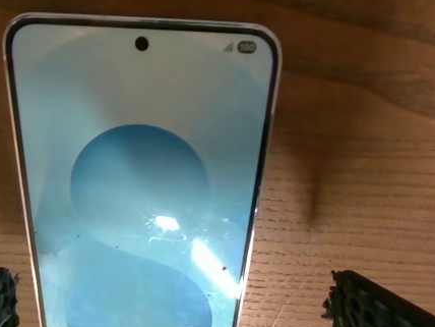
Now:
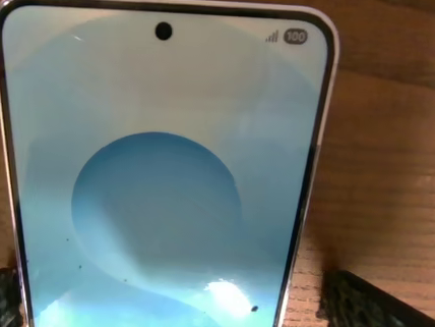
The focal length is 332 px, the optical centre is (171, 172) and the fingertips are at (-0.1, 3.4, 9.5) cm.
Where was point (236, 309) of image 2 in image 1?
[209, 269]
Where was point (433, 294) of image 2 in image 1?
[374, 257]
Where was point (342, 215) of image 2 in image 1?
[295, 191]
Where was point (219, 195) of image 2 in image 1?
[191, 175]
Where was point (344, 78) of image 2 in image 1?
[290, 79]
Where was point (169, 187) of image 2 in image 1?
[150, 170]
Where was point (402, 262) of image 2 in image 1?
[348, 229]
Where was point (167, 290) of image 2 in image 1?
[151, 255]
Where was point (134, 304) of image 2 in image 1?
[123, 266]
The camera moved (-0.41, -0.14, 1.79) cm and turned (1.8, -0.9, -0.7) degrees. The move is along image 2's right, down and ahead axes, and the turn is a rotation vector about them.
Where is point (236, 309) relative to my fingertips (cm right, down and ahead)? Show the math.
Match in image 1: (209, 269)
Lens distortion: small
Corrected for the turn = (209, 269) rotated by (-1.8, 0.9, 0.7) degrees = (213, 281)
Shift in y = 281 - 309 = -28 px
Pixels from centre = 281 - 172 = 109 px
Depth = (focal length * move down - pixels from centre * move ahead) / shift = (332 * (-0.14) - 109 * 1.79) / (-28) = (-46.48 - 195.11) / (-28) = -241.59 / (-28) = 8.6 cm
Right of the camera = (x - centre x) * depth / focal length = (236 - 171) * 8.6 / 332 = 1.7 cm
Down from the camera = (y - centre y) * depth / focal length = (309 - 172) * 8.6 / 332 = 3.5 cm
From the fingertips = (right, down, depth) - fingertips = (1.7, 3.5, 8.6) - (-0.1, 3.4, 9.5) = (1.8, 0.1, -0.9) cm
Would closing now pinch that exact spot? yes
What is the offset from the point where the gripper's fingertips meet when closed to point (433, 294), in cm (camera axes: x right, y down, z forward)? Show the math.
Match in image 1: (374, 257)
Lens distortion: small
Corrected for the turn = (374, 257) rotated by (-1.8, 0.9, 0.7) degrees = (382, 272)
Shift in x = 382 - 433 = -51 px
Pixels from centre = 382 - 171 = 211 px
Depth = (focal length * move right - pixels from centre * move ahead) / shift = (332 * (-0.41) - 211 * 1.79) / (-51) = (-136.12 - 377.69) / (-51) = -513.81 / (-51) = 10.1 cm
Right of the camera ≈ 8.1 cm
Down from the camera ≈ 3.8 cm
From the fingertips = (right, down, depth) - fingertips = (8.1, 3.8, 10.1) - (-0.1, 3.4, 9.5) = (8.2, 0.4, 0.6) cm
Would closing now pinch that exact spot? no
